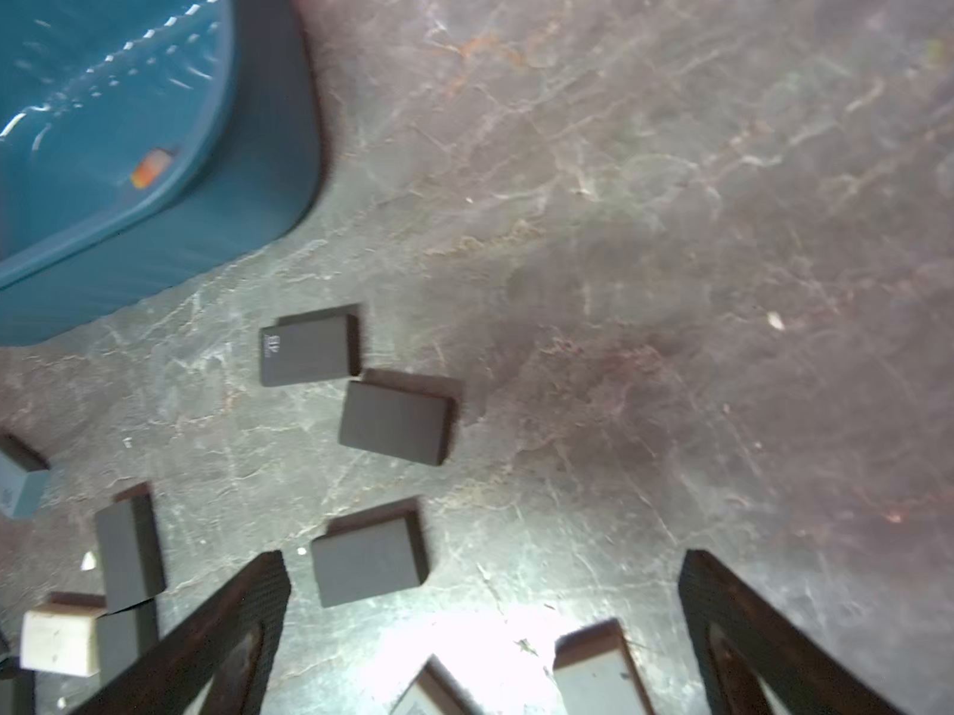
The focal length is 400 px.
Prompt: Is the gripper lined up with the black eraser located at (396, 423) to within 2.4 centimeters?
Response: Nope.

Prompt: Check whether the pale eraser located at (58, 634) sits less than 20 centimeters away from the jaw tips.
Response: Nope.

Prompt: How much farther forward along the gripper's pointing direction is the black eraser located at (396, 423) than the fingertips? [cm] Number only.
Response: 6.8

